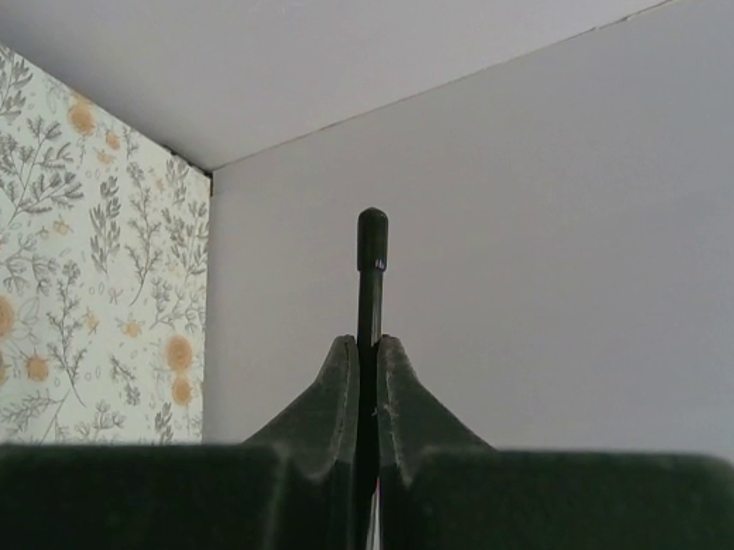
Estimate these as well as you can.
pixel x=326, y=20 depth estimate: 51.9 centimeters.
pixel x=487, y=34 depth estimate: 54.7 centimeters.
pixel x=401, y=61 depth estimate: 57.5 centimeters.
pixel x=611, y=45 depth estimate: 53.7 centimeters.
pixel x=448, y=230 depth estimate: 56.3 centimeters.
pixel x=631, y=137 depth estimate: 50.7 centimeters.
